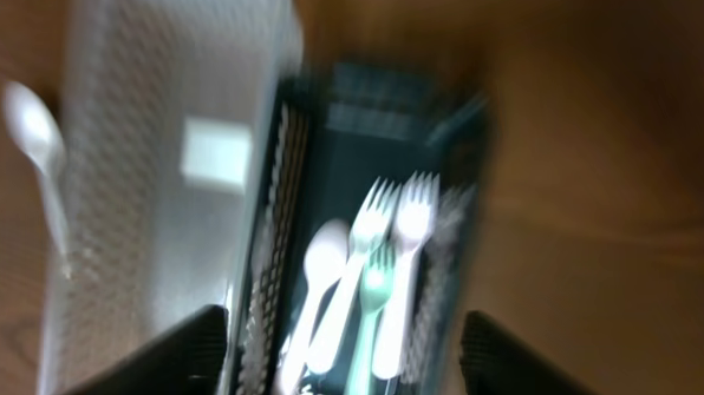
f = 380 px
How far from the camera would you say the bin @ <156, 164> is? Tell me briefly.
It's roughly 316 millimeters from the lens.

Depth of the tray @ <276, 189> from the viewer? Tell me briefly.
Approximately 245 millimeters.

Give me the range from the camera to the spoon @ <320, 264>. Tell me briefly.
296 millimeters from the camera.

how far away is the pale green plastic fork @ <375, 296> from the camera in this shot
Tell me briefly.
It's roughly 293 millimeters from the lens.

Please report the distance between the lens and the spot at pixel <300, 163>. Tell me briefly.
Roughly 281 millimeters.

Straight-line distance, the spoon @ <320, 264> to the tray @ <276, 189>? Tell me briefly.
It's about 80 millimeters.

How far does the camera sit from the spot at pixel <597, 211>? Tell me briefly.
That's 285 millimeters.

